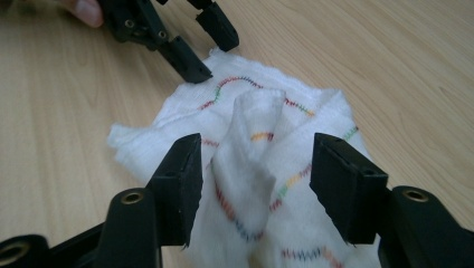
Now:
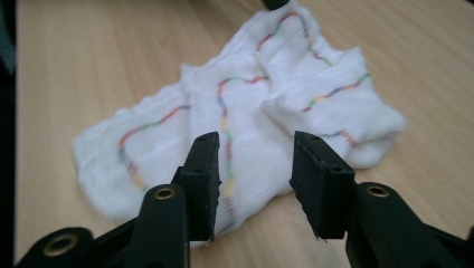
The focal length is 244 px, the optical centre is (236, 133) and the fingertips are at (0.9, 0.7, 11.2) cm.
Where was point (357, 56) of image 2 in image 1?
[340, 105]
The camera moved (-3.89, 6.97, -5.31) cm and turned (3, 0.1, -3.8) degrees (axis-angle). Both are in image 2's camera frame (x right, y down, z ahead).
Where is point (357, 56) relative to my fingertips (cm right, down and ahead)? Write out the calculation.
Match in image 1: (340, 105)
Lens distortion: small
With the camera's turn undone = (340, 105) rotated by (-3, -0.1, 3.8) degrees = (340, 125)
Shift in y = 125 - 56 = 69 px
Pixels from centre = 125 - 133 = -8 px
Depth = (focal length * move down - pixels from centre * move ahead) / shift = (244 * 6.97 - (-8) * (-5.31)) / 69 = (1700.68 - 42.48) / 69 = 1658.2 / 69 = 24.0 cm
Right of the camera = (x - centre x) * depth / focal length = (357 - 236) * 24.0 / 244 = 11.9 cm
Down from the camera = (y - centre y) * depth / focal length = (56 - 133) * 24.0 / 244 = -7.6 cm
From the fingertips = (right, down, depth) - fingertips = (11.9, -7.6, 24.0) - (0.9, 0.7, 11.2) = (11.0, -8.3, 12.8) cm
Between the fingers? no
